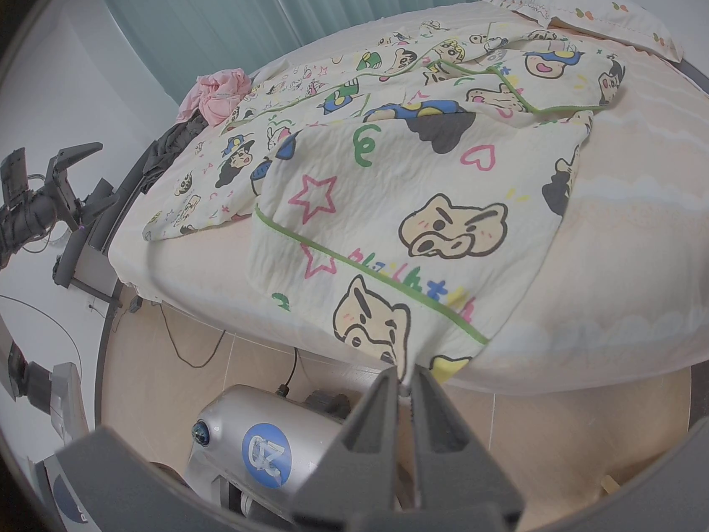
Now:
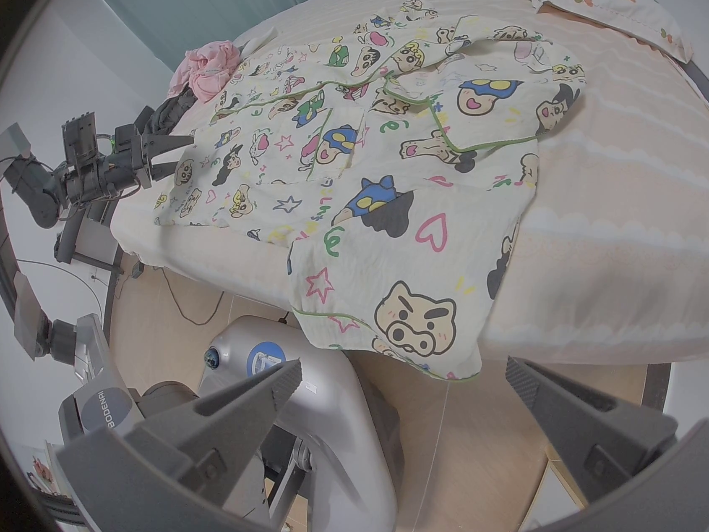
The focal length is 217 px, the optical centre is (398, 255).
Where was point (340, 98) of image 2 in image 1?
[379, 84]
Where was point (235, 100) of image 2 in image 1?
[249, 112]
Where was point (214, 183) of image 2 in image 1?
[217, 184]
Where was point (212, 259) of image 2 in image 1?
[204, 271]
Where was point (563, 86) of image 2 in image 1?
[614, 62]
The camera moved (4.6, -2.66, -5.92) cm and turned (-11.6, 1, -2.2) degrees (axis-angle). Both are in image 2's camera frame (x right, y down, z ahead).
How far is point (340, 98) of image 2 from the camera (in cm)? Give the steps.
Match in image 1: (379, 84)
Lens distortion: too large to triangulate
Estimated depth ≈ 19.9 cm
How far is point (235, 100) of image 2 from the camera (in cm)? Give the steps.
Match in image 1: (249, 112)
Lens distortion: too large to triangulate
Estimated depth ≈ 28.6 cm
